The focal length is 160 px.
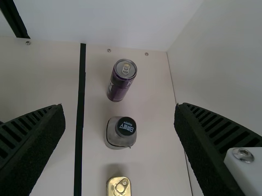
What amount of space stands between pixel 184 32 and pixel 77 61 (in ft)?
1.175

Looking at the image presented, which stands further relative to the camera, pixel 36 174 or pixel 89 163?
pixel 89 163

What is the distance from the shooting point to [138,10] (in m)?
0.449

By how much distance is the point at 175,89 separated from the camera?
56.7 cm

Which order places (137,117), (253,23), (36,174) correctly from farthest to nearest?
(137,117) > (253,23) > (36,174)

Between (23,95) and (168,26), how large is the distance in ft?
1.574

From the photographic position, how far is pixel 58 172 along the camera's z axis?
39.3 centimetres

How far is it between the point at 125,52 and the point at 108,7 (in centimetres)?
17.6

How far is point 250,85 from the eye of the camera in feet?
1.023

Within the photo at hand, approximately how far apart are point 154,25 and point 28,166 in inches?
20.46

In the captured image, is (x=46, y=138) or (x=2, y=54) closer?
(x=46, y=138)

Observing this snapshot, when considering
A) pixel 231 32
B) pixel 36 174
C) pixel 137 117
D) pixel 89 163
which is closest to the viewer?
pixel 36 174

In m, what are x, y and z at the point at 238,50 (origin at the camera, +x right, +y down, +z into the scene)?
(0.226, -0.100, 0.337)

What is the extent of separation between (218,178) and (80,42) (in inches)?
22.45

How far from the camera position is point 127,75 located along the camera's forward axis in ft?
1.220

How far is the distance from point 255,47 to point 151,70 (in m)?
0.321

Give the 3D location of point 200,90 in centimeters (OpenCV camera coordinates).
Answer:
(19.3, -2.0, 44.5)

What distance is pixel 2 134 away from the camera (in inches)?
2.78

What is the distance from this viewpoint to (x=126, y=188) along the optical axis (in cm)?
37.4

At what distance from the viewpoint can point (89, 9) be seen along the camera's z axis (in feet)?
1.424

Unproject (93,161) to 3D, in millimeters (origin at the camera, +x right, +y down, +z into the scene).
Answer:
(-100, 169, 421)

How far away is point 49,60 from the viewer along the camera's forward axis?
1.634 feet

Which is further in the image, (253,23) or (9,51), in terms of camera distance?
(9,51)
